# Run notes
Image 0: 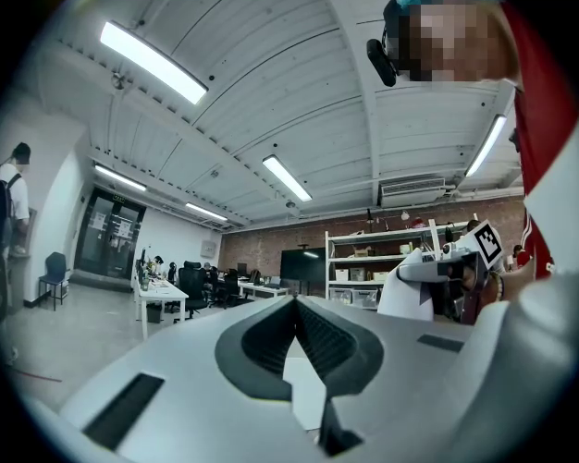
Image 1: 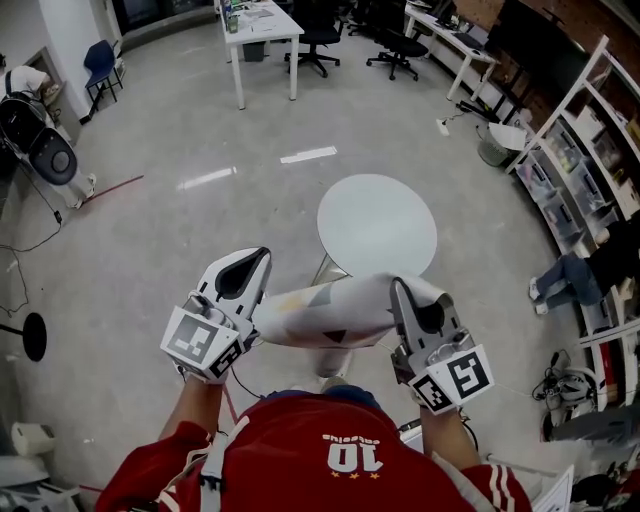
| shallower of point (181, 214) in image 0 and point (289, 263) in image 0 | point (289, 263) in image 0 |
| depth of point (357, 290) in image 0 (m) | 2.10 |
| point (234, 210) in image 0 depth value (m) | 4.15 |
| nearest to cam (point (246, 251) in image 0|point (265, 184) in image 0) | point (265, 184) in image 0 |
